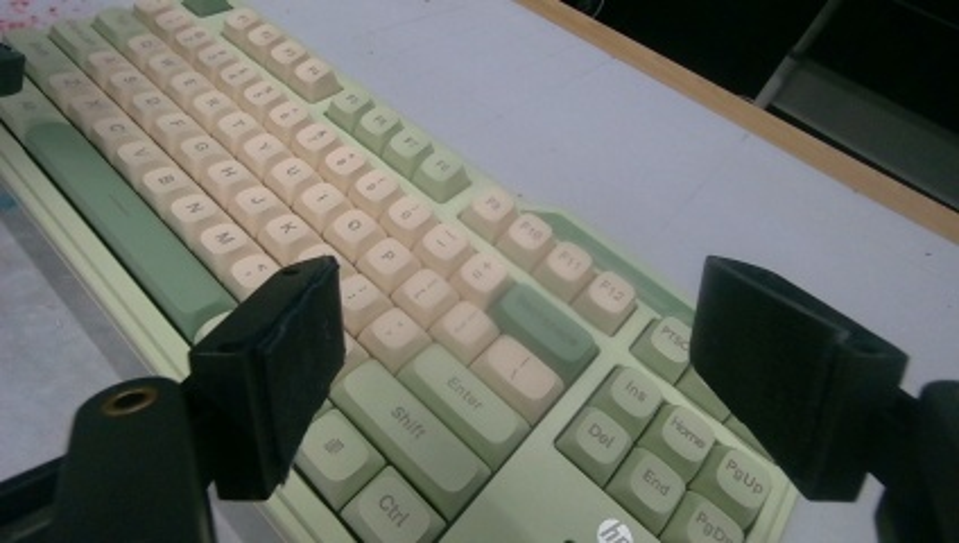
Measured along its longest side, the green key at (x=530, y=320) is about 3.5 cm.
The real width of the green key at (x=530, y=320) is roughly 1.7 cm.
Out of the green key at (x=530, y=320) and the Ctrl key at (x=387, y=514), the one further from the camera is the green key.
